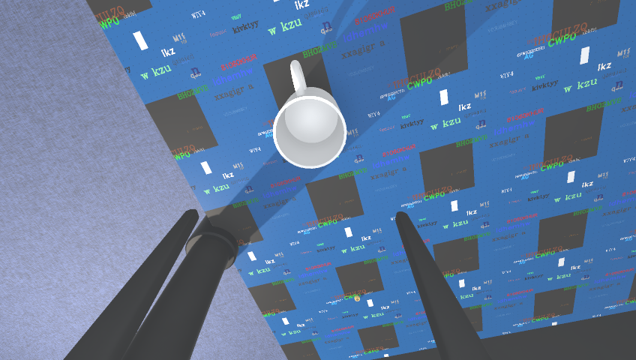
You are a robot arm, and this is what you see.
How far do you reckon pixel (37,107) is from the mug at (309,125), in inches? 50.2 in
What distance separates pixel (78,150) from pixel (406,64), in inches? 53.0 in
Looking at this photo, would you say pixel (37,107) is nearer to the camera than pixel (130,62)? no
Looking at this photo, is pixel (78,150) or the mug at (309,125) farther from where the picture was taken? pixel (78,150)
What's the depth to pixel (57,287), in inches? 55.9 in
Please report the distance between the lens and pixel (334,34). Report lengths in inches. 13.5 in
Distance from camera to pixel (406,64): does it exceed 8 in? yes
